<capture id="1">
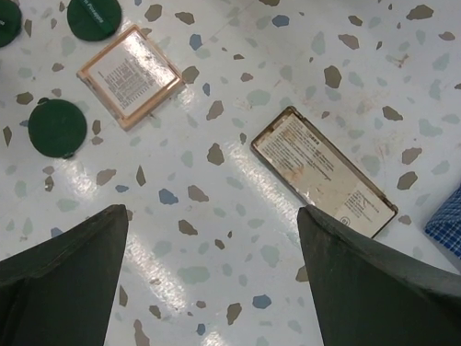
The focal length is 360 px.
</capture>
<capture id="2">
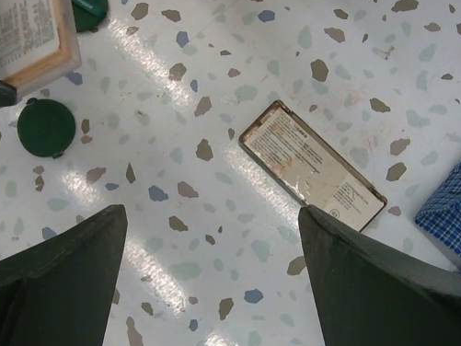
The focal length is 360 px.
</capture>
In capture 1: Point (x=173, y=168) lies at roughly 323 mm from the camera.
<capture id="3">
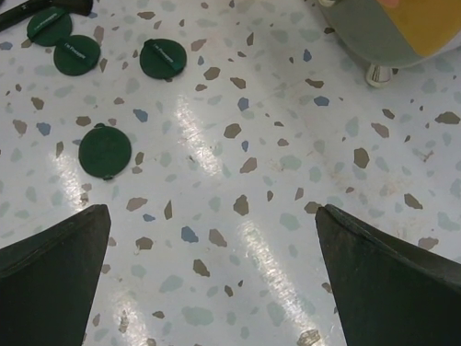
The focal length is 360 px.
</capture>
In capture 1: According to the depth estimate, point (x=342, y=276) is 100 mm from the camera.
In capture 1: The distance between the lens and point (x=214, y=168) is 323 mm.
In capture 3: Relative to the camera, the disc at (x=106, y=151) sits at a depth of 357 mm.
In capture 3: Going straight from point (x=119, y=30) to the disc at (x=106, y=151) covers 150 mm.
